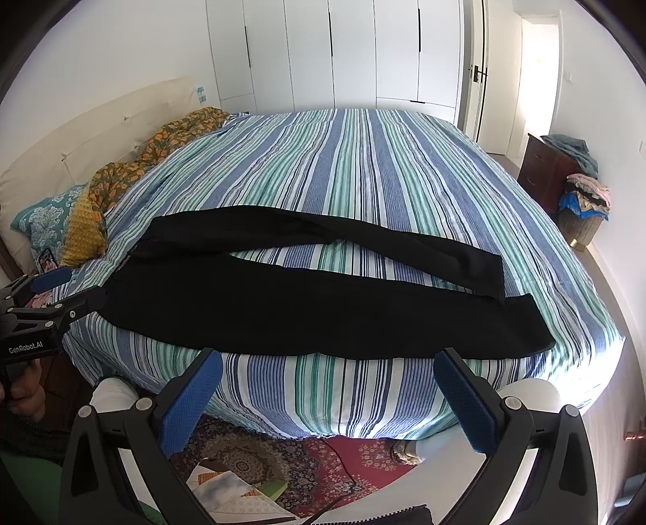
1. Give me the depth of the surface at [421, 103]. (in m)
1.884
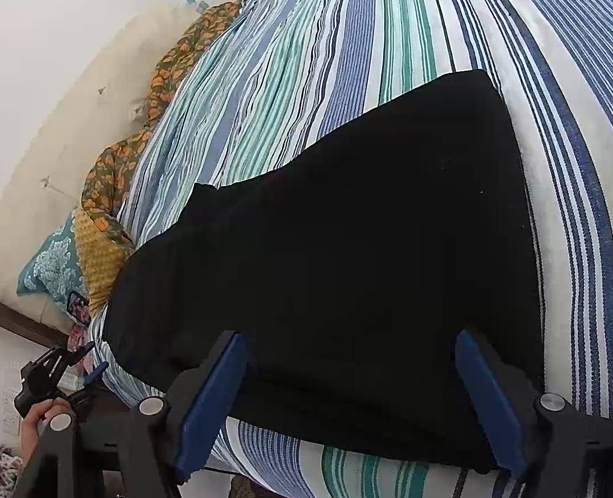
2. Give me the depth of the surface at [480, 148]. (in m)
0.134
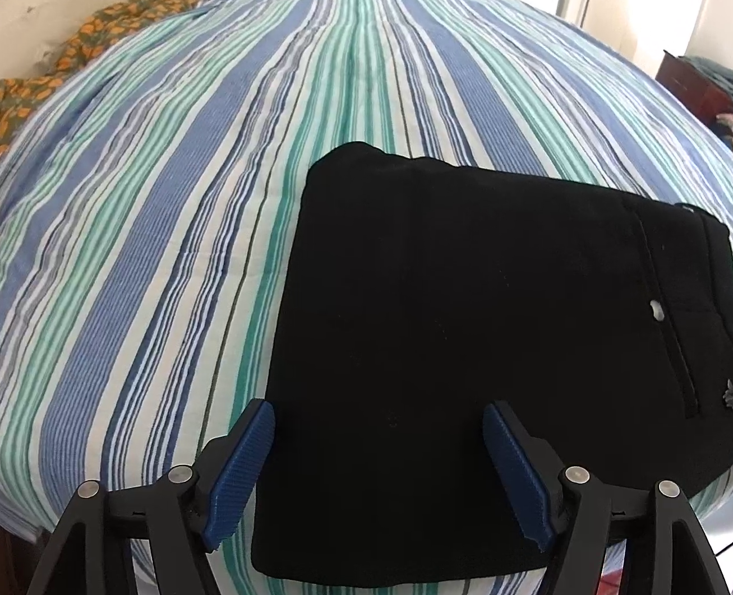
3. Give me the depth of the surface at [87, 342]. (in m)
0.192
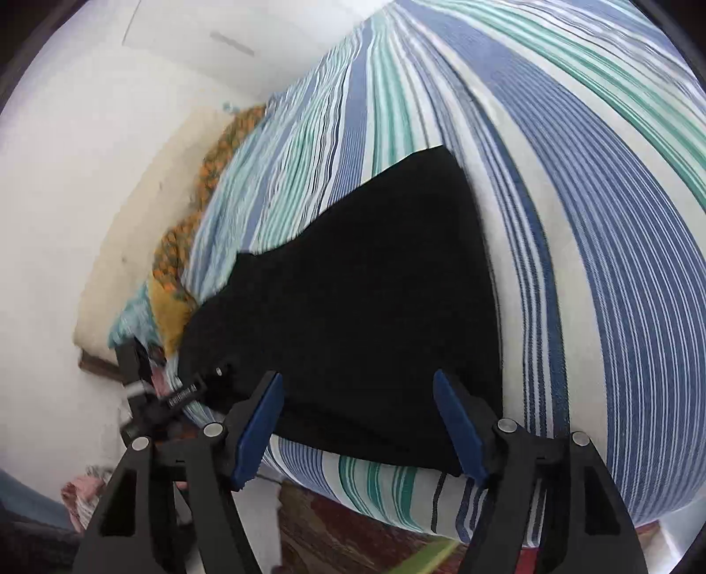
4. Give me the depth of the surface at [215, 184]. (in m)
1.061
